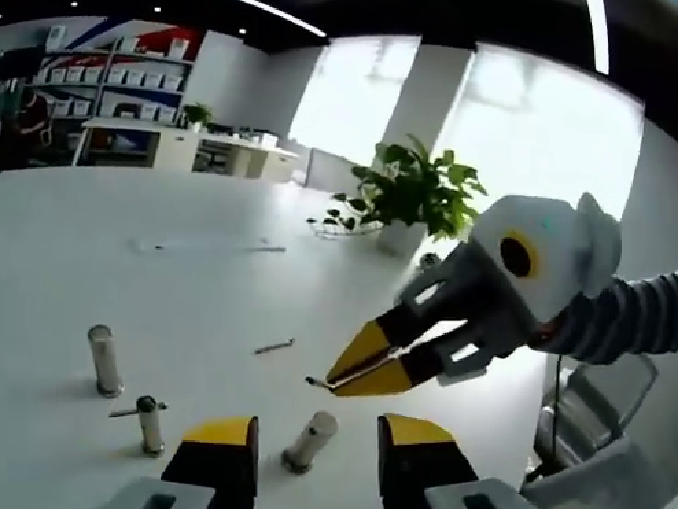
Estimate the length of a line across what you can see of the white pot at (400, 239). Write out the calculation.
Physical span ≈ 11.5 cm
Edges: (384, 228), (419, 244)
Span in the image = √((419 - 384)² + (244 - 228)²) = 38 px
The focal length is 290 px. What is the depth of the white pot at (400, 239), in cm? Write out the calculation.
Depth = focal length · physical span / span in the image = 290 · 11.5 / 38 = 87.8 cm
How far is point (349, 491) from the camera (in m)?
0.198
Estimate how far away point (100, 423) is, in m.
0.166
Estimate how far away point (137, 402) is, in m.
0.142
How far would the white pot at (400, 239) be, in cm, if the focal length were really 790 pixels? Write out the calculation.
Depth = focal length · physical span / span in the image = 790 · 11.5 / 38 = 239.1 cm
